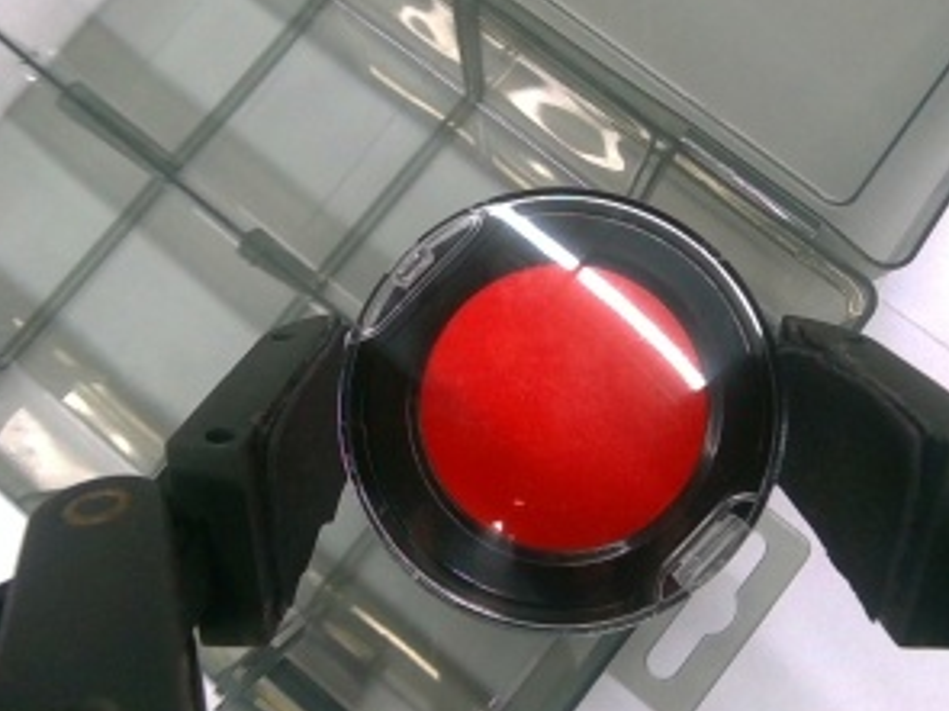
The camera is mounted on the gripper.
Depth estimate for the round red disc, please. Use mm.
84 millimetres

